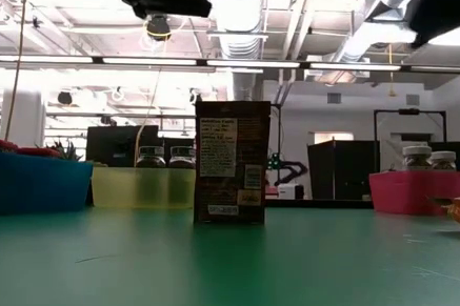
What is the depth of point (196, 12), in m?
0.42
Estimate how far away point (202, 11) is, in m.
0.42
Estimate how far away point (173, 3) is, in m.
0.39
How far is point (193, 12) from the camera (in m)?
0.42
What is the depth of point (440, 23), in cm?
37.5
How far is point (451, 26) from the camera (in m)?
0.37
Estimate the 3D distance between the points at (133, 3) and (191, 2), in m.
0.10
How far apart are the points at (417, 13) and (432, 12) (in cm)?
1.3
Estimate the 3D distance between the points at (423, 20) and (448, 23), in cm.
7.0
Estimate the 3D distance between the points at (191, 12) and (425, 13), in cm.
26.1
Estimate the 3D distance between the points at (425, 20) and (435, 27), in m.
0.06
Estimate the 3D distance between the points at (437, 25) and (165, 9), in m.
0.31
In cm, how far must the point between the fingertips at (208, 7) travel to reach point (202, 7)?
1.5
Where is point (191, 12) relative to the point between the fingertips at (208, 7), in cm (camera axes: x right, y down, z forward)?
-2.2, 0.4, 0.3
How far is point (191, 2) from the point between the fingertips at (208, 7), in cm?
2.7
